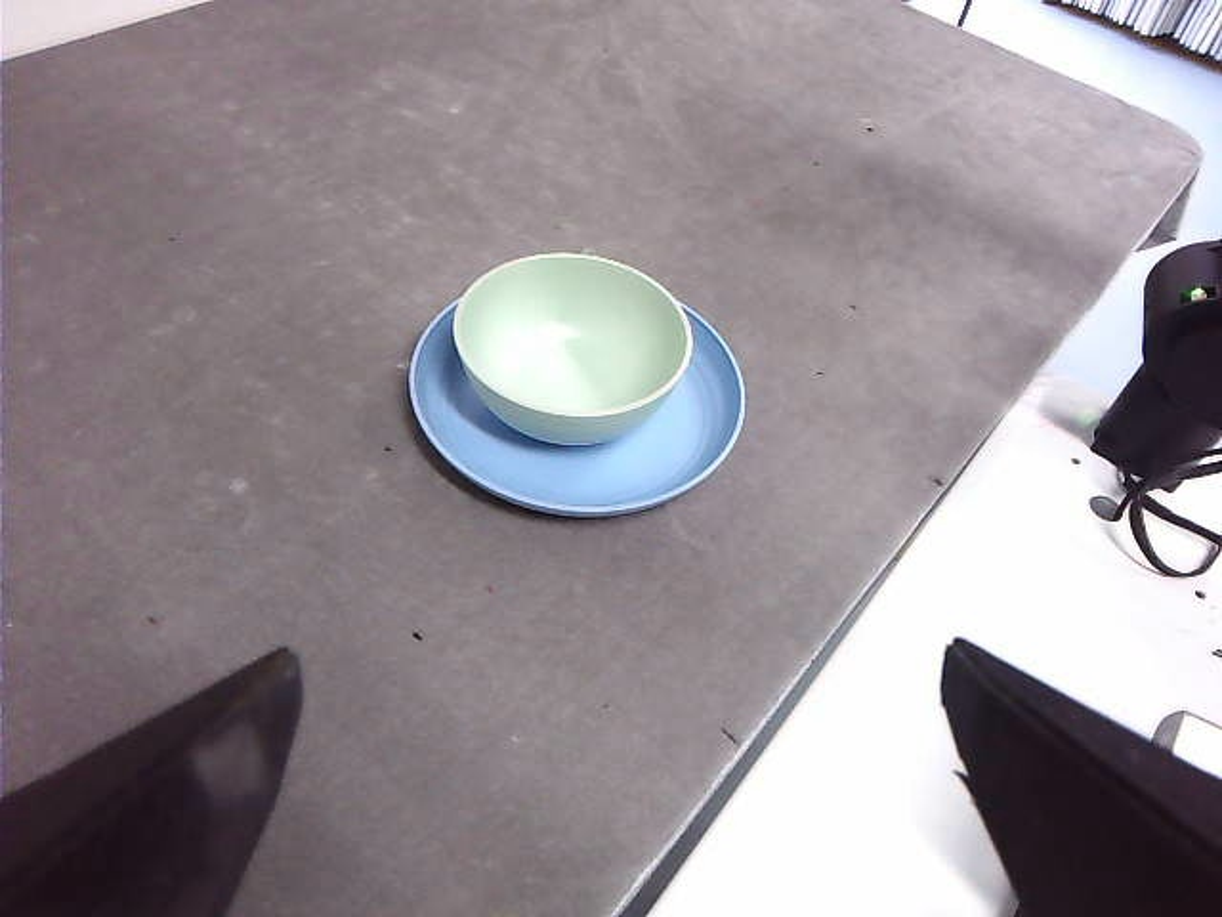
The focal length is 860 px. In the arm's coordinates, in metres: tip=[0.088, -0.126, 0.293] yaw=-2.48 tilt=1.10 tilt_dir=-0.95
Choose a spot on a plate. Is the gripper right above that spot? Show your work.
Plate: pixel (697, 430)
Going straight down, the gripper lands: below the picture
Gap right in the picture ≈ 0.063 m
Gap up in the picture ≈ 0.309 m
Picture right, in the arm's axes = (cos(yaw), sin(yaw)) = (cos(-2.48), sin(-2.48)) = (-0.789, -0.614)
Picture up, in the arm's axes = (-sin(yaw), cos(yaw)) = (0.614, -0.789)
Move = gap right × picture right + gap up × picture up = 0.063 × (-0.789, -0.614) + 0.309 × (0.614, -0.789) = (0.140, -0.282) m
New position = tip + move = (0.088, -0.126) + (0.140, -0.282) = (0.228, -0.408) m
Distance to move = √(0.140² + (-0.282)²) = 0.315 m
Lined up (within 0.02 m)? 0.315 ≥ 0.02, so no
